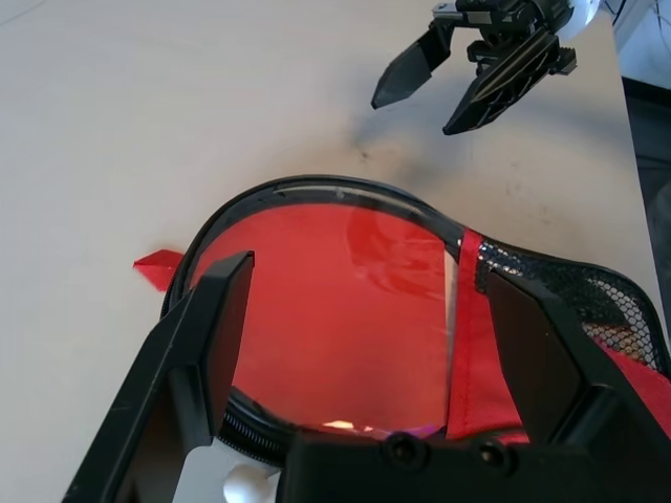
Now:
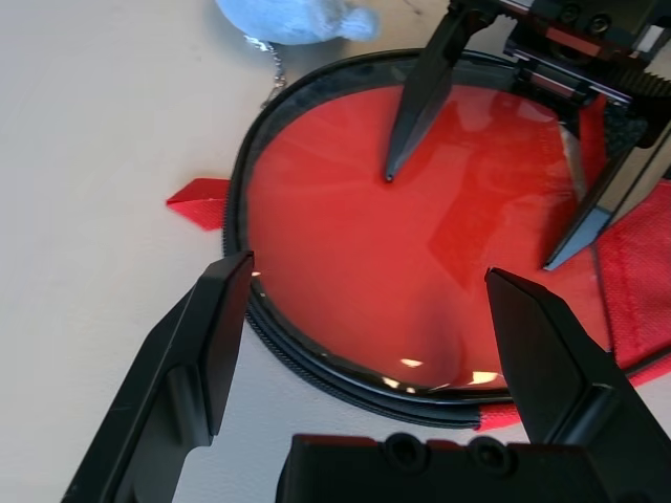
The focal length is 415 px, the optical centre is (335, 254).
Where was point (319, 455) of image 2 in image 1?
on the gripper
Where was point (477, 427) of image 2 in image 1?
hidden
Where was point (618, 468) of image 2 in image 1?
on the gripper
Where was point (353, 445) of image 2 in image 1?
on the gripper
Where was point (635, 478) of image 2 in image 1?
on the gripper
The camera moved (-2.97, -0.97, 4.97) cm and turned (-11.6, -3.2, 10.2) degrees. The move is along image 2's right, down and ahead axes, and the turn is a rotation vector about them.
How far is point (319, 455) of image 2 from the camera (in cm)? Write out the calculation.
Match in image 1: it moves with the camera, so can't triangulate
Estimated depth ~ 5.8 cm
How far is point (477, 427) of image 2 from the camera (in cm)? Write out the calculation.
Match in image 1: hidden, so can't triangulate
Estimated depth ~ 15.5 cm
